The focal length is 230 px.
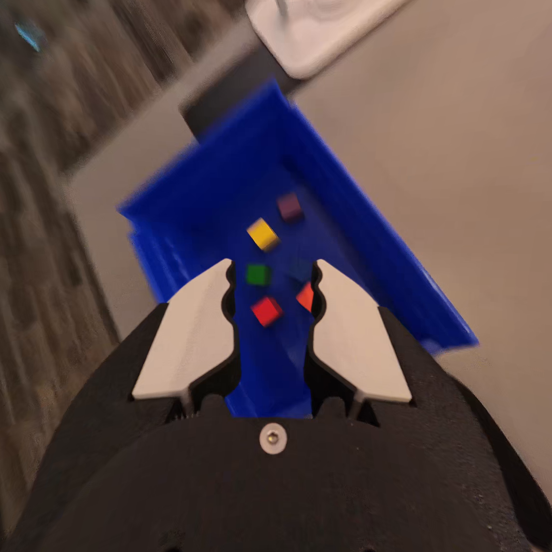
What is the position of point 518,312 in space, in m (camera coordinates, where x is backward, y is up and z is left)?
(-0.230, -0.037, -0.241)

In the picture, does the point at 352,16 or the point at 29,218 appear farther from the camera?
the point at 29,218

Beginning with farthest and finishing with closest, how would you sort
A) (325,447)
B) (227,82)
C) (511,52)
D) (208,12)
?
(208,12) → (227,82) → (511,52) → (325,447)

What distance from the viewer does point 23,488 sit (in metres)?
1.42

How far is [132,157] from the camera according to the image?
40.0cm

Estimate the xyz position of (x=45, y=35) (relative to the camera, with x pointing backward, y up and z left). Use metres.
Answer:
(-1.839, 1.910, 1.830)

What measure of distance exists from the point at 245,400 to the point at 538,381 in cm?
28.6

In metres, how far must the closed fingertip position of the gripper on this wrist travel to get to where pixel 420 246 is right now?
0.20

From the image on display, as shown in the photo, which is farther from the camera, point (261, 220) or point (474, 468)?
point (261, 220)

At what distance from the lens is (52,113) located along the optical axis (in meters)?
1.70

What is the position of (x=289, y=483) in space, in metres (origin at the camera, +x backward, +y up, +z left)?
(-0.043, -0.039, -0.003)

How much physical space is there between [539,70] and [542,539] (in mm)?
448

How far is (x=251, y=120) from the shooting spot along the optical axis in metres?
0.24

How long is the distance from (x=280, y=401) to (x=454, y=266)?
25.3 centimetres

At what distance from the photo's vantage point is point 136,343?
2.94 inches

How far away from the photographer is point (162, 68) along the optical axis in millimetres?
1405

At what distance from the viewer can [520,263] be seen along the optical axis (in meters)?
0.23

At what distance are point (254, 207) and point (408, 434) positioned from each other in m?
0.31

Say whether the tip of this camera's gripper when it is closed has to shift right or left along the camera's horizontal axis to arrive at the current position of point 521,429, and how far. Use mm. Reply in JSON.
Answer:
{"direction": "right", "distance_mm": 237}

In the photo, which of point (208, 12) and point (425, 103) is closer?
point (425, 103)

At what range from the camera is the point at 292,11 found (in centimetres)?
33.2

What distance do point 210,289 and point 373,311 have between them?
67 mm

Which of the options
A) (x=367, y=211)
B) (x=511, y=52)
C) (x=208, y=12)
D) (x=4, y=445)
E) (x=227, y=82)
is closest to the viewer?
(x=367, y=211)

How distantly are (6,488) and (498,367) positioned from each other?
8.552 ft

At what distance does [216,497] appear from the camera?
41mm

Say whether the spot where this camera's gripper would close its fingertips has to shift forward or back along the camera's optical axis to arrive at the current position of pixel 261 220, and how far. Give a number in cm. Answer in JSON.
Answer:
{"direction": "forward", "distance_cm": 17.3}

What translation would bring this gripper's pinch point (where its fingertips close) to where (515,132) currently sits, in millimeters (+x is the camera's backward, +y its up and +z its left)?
(-99, 144, -253)
